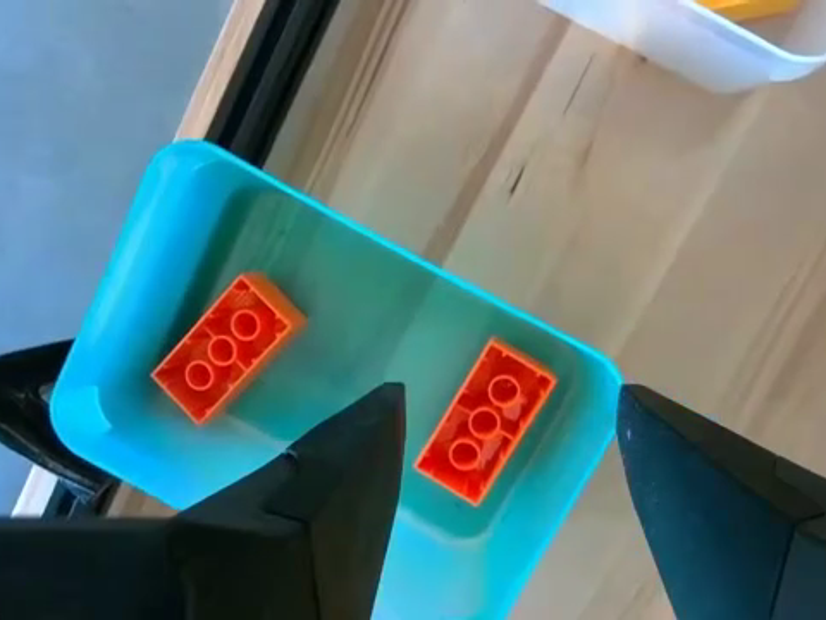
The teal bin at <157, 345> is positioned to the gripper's left.
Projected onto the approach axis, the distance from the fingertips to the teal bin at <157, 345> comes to 5.3in.
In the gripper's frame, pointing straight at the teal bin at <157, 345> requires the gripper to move down.
